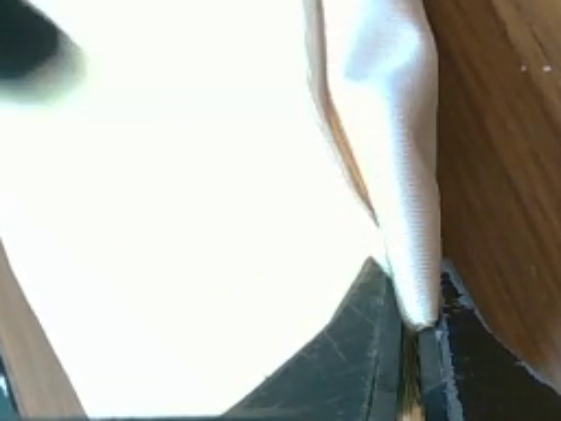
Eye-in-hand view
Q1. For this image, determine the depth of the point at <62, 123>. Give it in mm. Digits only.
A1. 310

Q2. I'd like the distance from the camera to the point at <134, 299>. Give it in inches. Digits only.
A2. 11.5

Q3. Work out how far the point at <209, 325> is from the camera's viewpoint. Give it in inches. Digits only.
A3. 10.2

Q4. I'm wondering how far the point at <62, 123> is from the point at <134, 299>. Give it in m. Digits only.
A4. 0.067

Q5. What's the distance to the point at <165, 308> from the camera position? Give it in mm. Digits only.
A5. 277

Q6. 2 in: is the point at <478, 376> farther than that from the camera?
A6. yes

